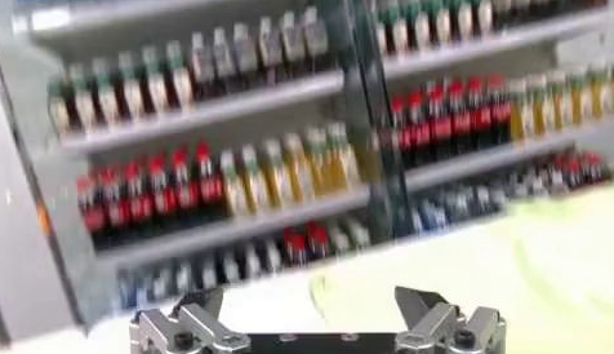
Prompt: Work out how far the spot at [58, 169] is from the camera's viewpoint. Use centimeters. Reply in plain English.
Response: Roughly 119 centimetres from the viewpoint.

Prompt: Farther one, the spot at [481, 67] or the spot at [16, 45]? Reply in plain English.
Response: The spot at [481, 67] is further.

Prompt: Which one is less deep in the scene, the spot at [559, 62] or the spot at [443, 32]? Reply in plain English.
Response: The spot at [443, 32], it seems.

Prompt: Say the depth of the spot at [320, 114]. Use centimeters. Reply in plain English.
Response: Roughly 129 centimetres.

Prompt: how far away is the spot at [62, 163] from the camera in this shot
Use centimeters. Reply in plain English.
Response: I'd estimate 120 centimetres.

